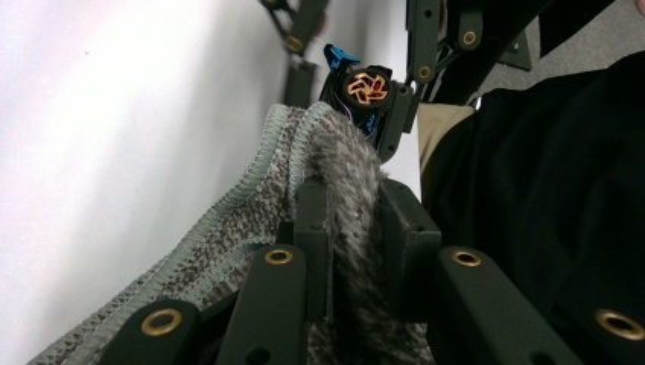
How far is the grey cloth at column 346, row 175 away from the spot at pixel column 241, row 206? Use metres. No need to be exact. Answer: 0.04 meters
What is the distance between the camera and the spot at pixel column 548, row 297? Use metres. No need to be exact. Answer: 0.23 meters
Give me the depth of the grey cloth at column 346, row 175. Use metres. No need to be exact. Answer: 0.10 meters
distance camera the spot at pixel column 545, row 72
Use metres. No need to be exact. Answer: 1.27 meters
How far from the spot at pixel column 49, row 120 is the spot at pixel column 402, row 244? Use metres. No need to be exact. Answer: 0.20 meters
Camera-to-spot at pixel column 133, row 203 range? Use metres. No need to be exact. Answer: 0.17 meters
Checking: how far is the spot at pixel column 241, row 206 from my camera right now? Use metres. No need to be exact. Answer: 0.12 meters
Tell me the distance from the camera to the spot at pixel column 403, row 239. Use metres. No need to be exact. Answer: 0.08 meters
